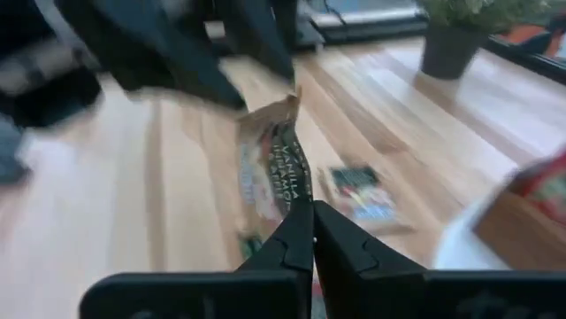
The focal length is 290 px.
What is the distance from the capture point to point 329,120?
0.351m

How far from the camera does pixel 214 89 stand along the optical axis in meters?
0.113

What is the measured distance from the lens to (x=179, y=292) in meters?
0.035

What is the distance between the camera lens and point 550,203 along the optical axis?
188 mm

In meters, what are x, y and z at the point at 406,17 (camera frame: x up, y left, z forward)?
(0.295, -0.250, 0.587)

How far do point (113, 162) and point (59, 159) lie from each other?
0.057m

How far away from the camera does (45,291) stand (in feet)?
0.637

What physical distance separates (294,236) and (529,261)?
21.1 cm

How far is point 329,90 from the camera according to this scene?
1.323 ft

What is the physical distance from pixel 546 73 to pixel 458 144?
0.278 meters

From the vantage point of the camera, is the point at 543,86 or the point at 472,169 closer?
the point at 472,169

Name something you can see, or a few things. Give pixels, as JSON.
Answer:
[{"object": "sachet", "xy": [292, 202]}]

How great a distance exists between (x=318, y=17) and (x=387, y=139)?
1.119 feet

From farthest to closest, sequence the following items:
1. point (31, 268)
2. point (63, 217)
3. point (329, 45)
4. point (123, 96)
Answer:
point (329, 45), point (123, 96), point (63, 217), point (31, 268)

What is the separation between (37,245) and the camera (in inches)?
8.63

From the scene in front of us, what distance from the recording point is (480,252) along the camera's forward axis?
0.719 ft

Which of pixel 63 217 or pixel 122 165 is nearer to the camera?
pixel 63 217

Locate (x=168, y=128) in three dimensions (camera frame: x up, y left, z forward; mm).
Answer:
(38, 136, 334)
